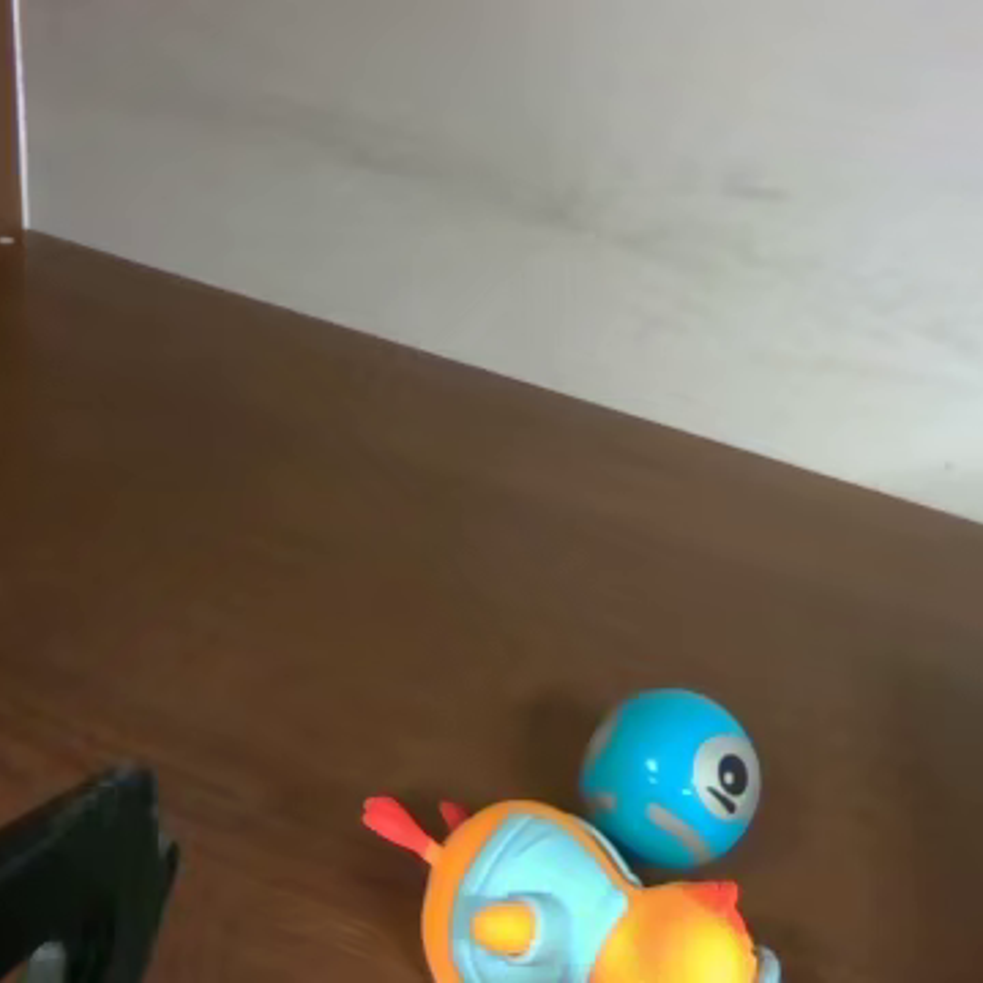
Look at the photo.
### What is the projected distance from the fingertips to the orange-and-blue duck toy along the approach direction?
3.2 inches.

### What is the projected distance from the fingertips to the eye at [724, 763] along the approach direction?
5.6 inches.

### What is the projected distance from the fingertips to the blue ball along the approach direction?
5.5 inches.

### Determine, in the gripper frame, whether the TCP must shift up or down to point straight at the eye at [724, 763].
Down.

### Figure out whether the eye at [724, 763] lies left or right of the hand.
Right.

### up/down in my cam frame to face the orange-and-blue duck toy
Down.

